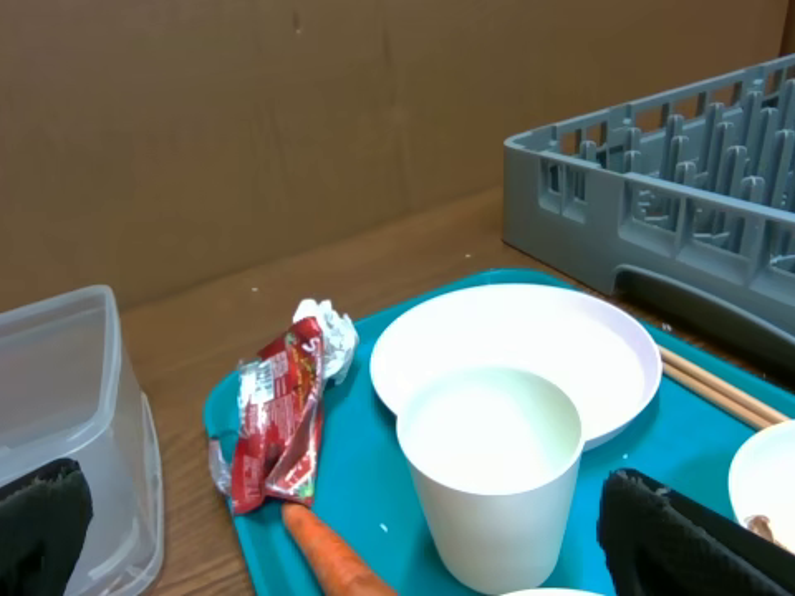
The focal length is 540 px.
**Question:** What 3D move, in the hand's own frame, puts the fingertips on the orange carrot stick (mm)? No need to be exact. Just the number. Use signs: + is right and up and forward.
**Answer:** (-11, -158, 118)

**Question:** left/right distance from the fingertips to the teal tray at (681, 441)
(Unit: mm) No need to be exact. Just the number. Positive means right.
**Answer:** 192

**Question:** Along the approach direction, how far must the gripper still advance to reach the red wrapper (mm)? No need to be exact. Just the number.
**Answer:** 230

**Question:** What direction, left or right, puts the gripper in line with the red wrapper?
**Answer:** left

**Question:** Is the teal tray beyond where the jaws end up after a 120 mm advance along their pointing direction? True or false?
**Answer:** true

